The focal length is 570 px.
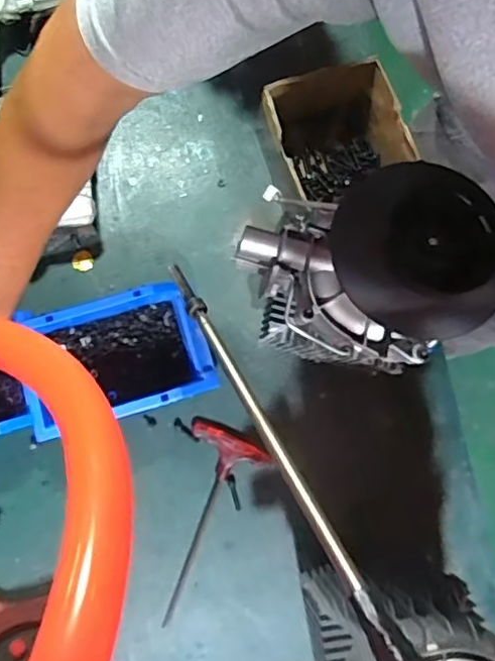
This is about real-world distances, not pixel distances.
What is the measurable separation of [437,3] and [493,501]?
1.386 meters

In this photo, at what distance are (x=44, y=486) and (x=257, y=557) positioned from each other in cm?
22.9

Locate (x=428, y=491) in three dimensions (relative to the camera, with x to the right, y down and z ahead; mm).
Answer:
(182, 157, 656)

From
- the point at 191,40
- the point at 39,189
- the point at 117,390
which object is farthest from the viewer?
the point at 117,390

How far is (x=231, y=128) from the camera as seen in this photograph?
67.0cm

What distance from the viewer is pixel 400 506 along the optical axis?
66.0 cm

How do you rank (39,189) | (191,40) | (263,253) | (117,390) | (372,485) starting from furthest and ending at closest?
(372,485) → (117,390) → (263,253) → (39,189) → (191,40)

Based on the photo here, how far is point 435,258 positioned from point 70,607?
0.295 m

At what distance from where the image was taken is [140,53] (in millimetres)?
282

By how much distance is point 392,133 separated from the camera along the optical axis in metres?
0.619

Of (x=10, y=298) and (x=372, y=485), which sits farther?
(x=372, y=485)

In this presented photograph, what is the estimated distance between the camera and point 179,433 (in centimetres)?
62.8

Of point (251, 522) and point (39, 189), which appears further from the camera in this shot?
point (251, 522)

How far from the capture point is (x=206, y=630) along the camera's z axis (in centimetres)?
62.6

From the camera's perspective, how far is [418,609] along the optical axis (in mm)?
479

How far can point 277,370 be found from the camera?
0.645 meters

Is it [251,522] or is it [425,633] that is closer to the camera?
[425,633]

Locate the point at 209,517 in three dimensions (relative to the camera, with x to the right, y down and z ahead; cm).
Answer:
(-4.3, 18.3, 63.2)

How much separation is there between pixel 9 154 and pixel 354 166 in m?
0.431

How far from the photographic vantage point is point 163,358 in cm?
61.8

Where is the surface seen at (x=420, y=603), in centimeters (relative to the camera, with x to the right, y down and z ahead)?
(12.3, 19.3, 48.4)

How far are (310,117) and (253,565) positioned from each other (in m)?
0.491

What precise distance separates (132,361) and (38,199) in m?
0.255
